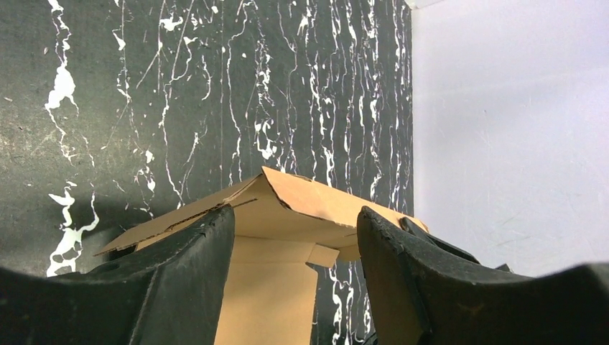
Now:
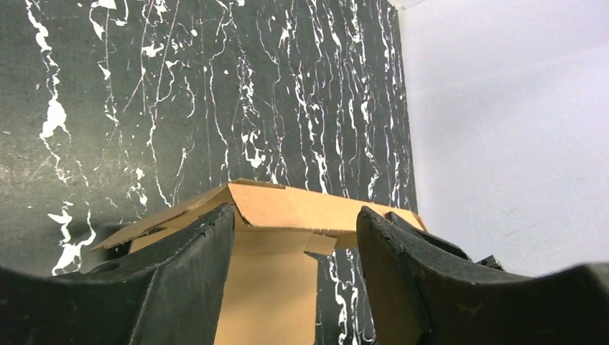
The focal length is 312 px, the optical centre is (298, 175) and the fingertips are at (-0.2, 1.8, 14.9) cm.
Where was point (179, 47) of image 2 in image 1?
[199, 23]
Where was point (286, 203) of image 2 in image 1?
[315, 195]
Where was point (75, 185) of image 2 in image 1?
[80, 164]
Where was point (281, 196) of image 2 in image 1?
[309, 188]
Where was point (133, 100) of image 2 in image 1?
[148, 76]
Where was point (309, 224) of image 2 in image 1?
[336, 218]
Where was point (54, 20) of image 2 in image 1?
out of view
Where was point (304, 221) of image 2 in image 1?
[331, 214]
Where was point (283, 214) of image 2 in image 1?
[314, 205]
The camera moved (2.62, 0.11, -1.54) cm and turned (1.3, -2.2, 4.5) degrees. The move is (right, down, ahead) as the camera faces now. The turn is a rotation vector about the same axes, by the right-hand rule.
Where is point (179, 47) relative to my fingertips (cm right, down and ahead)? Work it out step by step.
In image 1: (199, 23)
Lens distortion: small
Corrected for the turn = (199, 23) rotated by (-1.3, 2.2, -4.5) degrees = (202, 41)
Shift in x = 202 - 179 = 23 px
Pixels from centre = 202 - 298 = -96 px
Depth = (focal length * move right - pixels from centre * move ahead) / shift = (312 * 2.62 - (-96) * (-1.54)) / 23 = (817.44 - 147.84) / 23 = 669.6 / 23 = 29.1 cm
Right of the camera ≈ -11.2 cm
Down from the camera ≈ -12.1 cm
From the fingertips = (right, down, depth) - fingertips = (-11.2, -12.1, 29.1) - (-0.2, 1.8, 14.9) = (-11.0, -13.9, 14.2) cm
Would closing now pinch that exact spot? no
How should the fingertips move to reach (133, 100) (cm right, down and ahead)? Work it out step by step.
In image 1: (148, 76)
Lens distortion: small
Corrected for the turn = (148, 76) rotated by (-1.3, 2.2, -4.5) degrees = (157, 97)
Shift in x = 157 - 133 = 24 px
Pixels from centre = 157 - 298 = -141 px
Depth = (focal length * move right - pixels from centre * move ahead) / shift = (312 * 2.62 - (-141) * (-1.54)) / 24 = (817.44 - 217.14) / 24 = 600.3 / 24 = 25.0 cm
Right of the camera ≈ -13.4 cm
Down from the camera ≈ -6.1 cm
From the fingertips = (right, down, depth) - fingertips = (-13.4, -6.1, 25.0) - (-0.2, 1.8, 14.9) = (-13.2, -7.9, 10.1) cm
Would closing now pinch that exact spot? no
